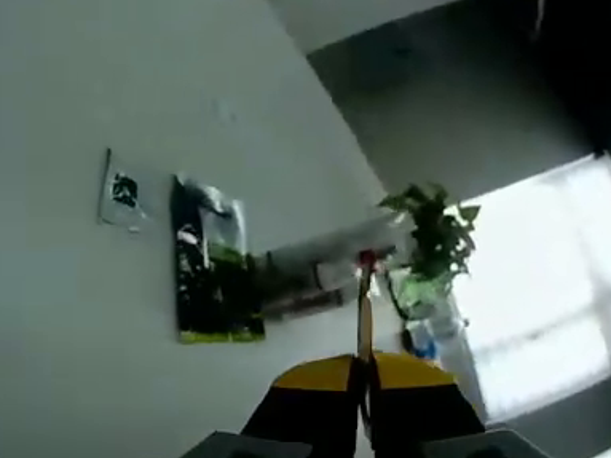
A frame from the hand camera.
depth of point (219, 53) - 45 centimetres
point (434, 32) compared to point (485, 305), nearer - point (485, 305)
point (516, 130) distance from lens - 240 centimetres
